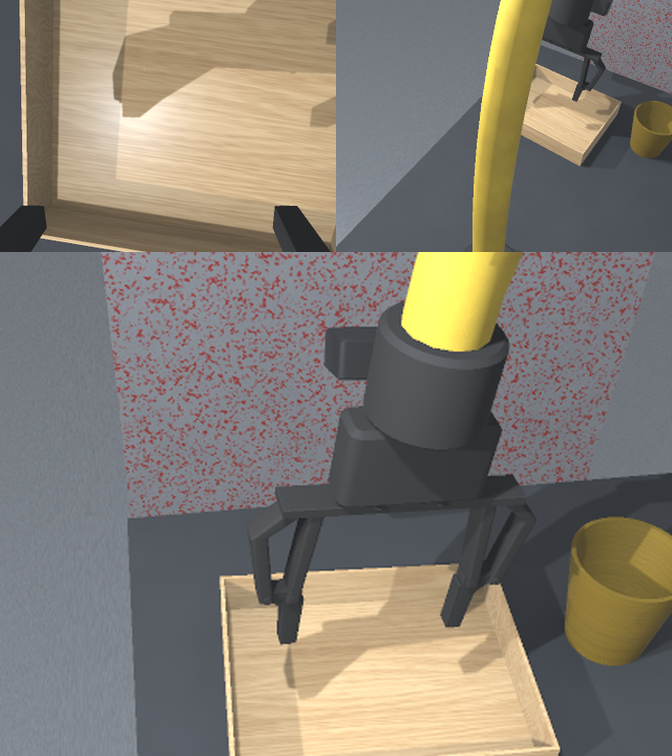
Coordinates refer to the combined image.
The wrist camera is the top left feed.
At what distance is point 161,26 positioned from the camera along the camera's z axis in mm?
201

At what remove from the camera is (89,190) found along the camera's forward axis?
23.9 centimetres

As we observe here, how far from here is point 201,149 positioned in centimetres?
22.0

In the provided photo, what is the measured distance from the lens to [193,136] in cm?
21.8

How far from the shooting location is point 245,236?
0.234 meters

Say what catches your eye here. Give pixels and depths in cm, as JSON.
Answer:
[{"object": "tray", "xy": [209, 106], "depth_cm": 21.1}]

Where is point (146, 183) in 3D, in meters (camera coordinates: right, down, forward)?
(-0.014, 0.038, 0.232)

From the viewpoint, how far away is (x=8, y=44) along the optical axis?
0.220m

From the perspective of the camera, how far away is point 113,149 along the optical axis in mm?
228

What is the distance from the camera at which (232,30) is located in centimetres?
19.6

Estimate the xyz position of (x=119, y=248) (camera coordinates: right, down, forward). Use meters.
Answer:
(-0.029, 0.074, 0.212)
